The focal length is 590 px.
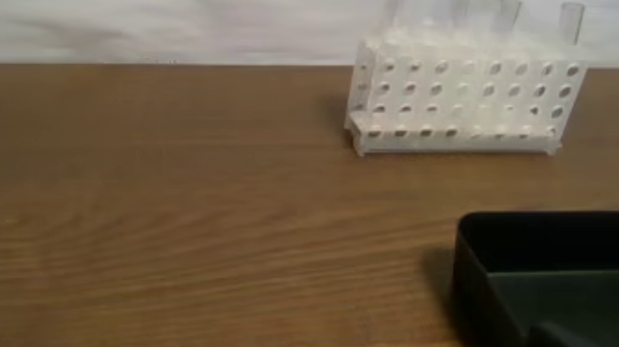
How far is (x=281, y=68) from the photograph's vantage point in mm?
626

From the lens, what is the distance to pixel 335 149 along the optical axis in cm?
50.0

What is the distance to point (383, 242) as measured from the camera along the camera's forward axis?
15.98 inches

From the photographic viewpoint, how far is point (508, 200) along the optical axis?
46.9cm

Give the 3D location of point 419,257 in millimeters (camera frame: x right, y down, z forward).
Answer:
(70, 54, 399)

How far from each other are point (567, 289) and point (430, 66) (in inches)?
7.16

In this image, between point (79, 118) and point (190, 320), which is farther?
point (79, 118)

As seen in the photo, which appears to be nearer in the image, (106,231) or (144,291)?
(144,291)

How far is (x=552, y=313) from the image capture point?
14.50 inches

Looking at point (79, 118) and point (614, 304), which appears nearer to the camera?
point (614, 304)

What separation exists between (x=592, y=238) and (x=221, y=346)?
23.7cm

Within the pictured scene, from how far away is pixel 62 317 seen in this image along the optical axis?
0.31m

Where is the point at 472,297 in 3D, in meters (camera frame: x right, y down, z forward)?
(0.089, 0.068, 0.346)

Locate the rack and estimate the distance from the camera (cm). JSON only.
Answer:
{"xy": [465, 95], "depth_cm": 48.2}

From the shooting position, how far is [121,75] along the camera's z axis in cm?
57.1

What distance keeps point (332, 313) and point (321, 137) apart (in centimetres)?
20.2

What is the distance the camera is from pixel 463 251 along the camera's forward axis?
0.35 metres

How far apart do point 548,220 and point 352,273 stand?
0.12 metres
